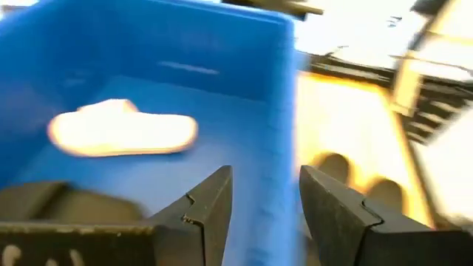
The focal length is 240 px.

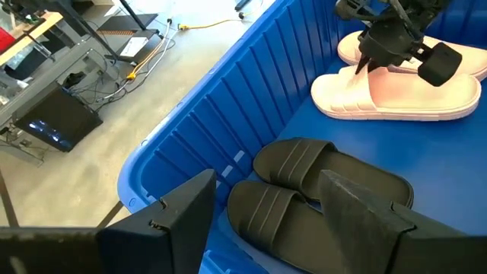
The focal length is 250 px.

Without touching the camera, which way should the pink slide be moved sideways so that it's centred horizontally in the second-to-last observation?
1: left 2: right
2
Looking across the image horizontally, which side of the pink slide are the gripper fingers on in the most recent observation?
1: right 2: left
2
